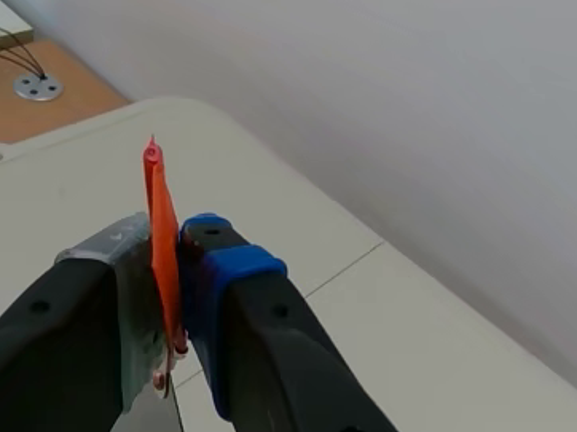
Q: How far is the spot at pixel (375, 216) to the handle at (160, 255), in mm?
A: 657 millimetres.
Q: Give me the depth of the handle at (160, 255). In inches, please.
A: 4 inches.
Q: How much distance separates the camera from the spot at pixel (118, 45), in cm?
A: 95 centimetres.
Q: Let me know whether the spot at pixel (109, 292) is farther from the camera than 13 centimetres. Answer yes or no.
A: No.
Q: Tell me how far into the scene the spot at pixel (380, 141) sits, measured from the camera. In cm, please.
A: 71 centimetres.
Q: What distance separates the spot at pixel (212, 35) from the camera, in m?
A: 0.81 metres.
